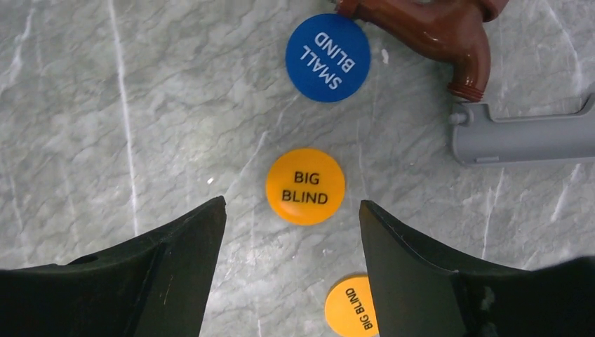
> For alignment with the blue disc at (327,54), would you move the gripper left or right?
right
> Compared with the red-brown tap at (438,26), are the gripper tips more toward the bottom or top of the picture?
bottom
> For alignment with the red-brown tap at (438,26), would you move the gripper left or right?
right
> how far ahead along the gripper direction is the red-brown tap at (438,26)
7.2 cm
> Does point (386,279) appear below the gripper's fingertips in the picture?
yes
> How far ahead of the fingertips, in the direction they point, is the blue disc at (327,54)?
7.9 cm
